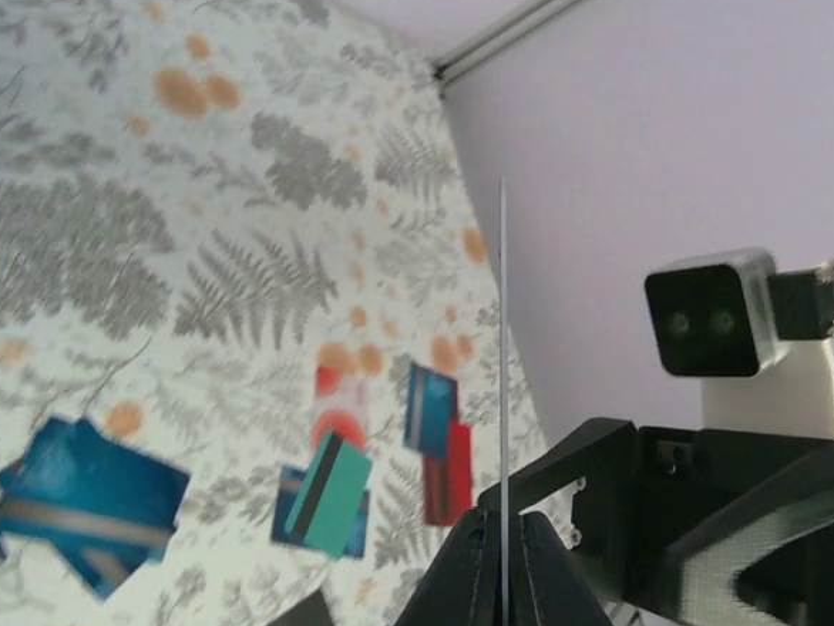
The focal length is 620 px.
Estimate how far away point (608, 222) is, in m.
0.765
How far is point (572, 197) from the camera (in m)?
0.785
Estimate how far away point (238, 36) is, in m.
0.528
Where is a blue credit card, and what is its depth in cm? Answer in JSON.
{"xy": [430, 386], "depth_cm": 59.8}
